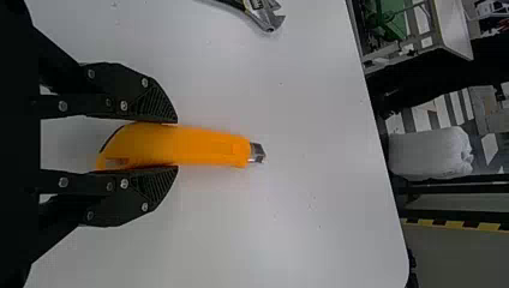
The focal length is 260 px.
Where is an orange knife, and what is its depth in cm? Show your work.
Position in the image: (207, 145)
Opposite edges: (103, 146), (255, 144)
Span in the image = √((255 - 103)² + (146 - 144)²) = 152 px
Real span ≈ 13.1 cm
Depth = focal length · real span / span in the image = 260 · 13.1 / 152 = 22.4 cm
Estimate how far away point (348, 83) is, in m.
0.42
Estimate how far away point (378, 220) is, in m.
0.42
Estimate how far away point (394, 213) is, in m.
0.46
